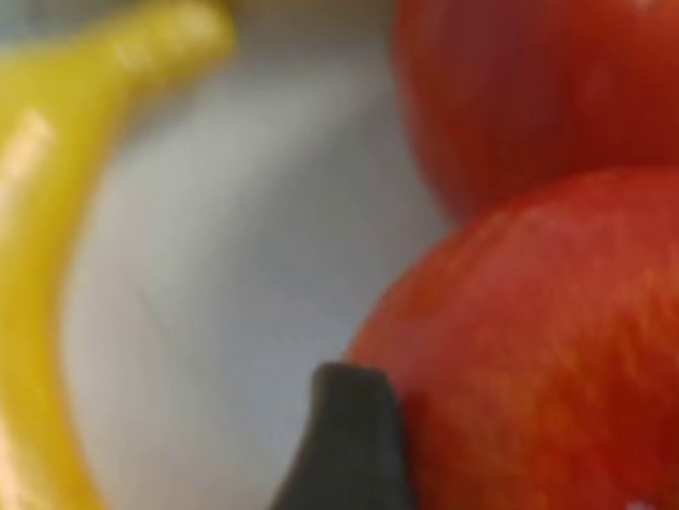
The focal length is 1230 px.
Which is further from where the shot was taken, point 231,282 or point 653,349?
point 231,282

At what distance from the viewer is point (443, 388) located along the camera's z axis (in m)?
0.111

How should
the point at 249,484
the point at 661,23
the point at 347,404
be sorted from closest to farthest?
the point at 347,404, the point at 661,23, the point at 249,484

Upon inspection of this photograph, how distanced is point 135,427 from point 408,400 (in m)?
0.116

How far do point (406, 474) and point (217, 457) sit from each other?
126 mm

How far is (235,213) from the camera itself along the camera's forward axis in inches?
8.74

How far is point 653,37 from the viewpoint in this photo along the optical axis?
0.471 ft

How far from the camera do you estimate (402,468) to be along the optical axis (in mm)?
92

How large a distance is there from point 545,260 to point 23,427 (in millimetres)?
97

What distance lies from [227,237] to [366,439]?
0.423 feet

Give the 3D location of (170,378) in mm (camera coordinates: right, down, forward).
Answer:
(-30, 22, 215)

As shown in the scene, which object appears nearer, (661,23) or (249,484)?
(661,23)

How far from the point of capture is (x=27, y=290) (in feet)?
0.628

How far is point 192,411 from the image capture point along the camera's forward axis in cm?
21.3

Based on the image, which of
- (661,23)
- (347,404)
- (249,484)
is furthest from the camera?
(249,484)

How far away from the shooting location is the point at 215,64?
223 millimetres

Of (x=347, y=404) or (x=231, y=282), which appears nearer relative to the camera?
(x=347, y=404)

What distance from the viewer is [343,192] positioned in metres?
0.222

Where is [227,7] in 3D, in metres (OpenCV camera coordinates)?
(-0.021, -0.047, 0.231)

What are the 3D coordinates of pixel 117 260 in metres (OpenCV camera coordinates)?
(-0.040, 0.001, 0.220)

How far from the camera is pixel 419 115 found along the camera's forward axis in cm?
17.1

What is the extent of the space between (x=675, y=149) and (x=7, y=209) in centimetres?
10.3
